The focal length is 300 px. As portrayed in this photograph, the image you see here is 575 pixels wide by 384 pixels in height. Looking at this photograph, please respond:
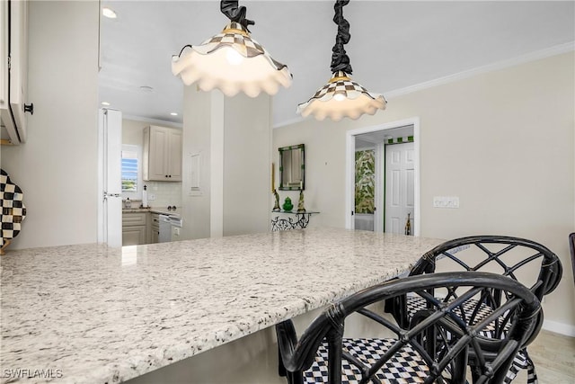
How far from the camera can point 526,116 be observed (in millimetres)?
2693

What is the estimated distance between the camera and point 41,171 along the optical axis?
135cm

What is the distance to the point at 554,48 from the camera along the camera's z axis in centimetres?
253

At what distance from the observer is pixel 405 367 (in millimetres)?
896

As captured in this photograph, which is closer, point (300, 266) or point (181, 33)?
point (300, 266)

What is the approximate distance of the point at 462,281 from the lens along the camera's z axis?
0.55 meters

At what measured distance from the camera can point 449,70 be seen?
9.91 feet

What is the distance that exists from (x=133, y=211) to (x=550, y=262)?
16.6ft

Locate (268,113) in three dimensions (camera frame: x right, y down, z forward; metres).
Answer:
(-0.19, -0.77, 2.93)

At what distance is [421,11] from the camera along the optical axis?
2.07 meters

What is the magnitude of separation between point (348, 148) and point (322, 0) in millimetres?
2418

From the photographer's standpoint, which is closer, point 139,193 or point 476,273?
point 476,273

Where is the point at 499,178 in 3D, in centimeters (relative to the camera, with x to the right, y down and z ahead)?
(203, -13, 284)

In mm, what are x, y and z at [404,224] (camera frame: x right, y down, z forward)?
(2011, 555, 5074)

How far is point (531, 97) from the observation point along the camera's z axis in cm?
268

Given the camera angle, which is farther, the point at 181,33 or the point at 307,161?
the point at 307,161

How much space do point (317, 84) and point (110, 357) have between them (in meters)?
3.44

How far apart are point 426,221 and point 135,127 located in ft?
15.8

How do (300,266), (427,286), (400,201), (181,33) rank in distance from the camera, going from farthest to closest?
1. (400,201)
2. (181,33)
3. (300,266)
4. (427,286)

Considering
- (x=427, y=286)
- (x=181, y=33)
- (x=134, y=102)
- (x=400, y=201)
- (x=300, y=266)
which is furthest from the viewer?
(x=400, y=201)

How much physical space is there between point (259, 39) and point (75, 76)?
1490 mm

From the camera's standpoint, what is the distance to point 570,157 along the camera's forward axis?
8.09ft

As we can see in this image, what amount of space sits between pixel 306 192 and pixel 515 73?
2980mm
